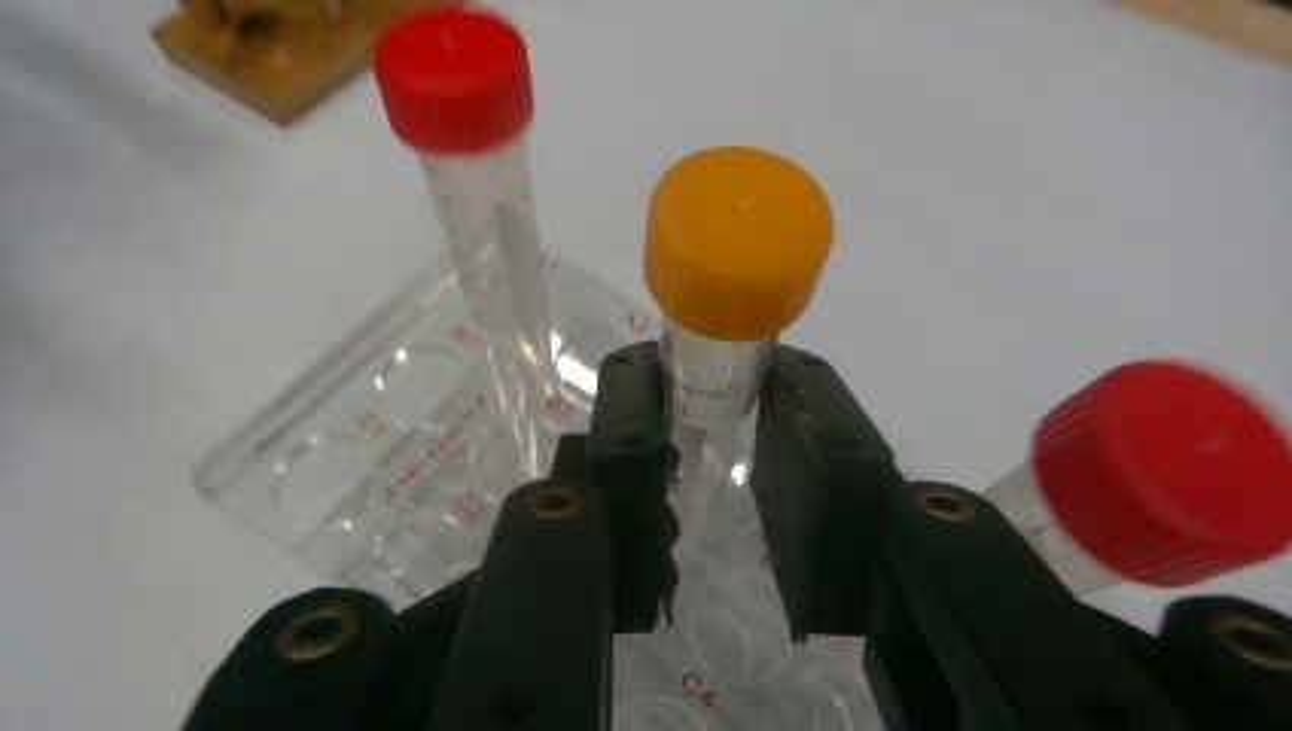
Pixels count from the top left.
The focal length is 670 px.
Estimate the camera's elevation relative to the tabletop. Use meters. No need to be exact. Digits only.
0.18
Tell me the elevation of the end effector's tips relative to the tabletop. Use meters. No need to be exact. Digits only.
0.08
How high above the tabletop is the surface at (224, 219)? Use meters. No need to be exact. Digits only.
0.00
